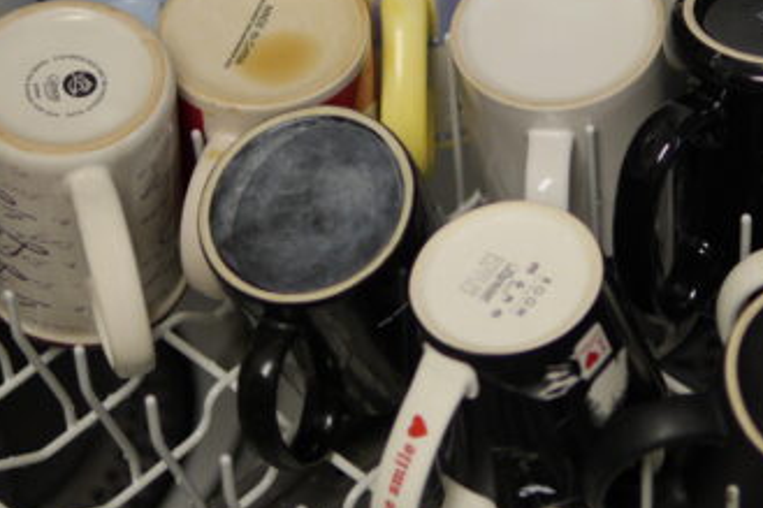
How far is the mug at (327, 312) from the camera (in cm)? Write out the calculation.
Edge pixels: (288, 113), (361, 443)
Real size: about 12.7 cm
Size in the image = sqrt((361 - 288)^2 + (443 - 113)^2) = 338 px
Focal length: about 2570 px
Distance = focal length * real size / size in the image = 2570 * 12.7 / 338 = 96.6 cm
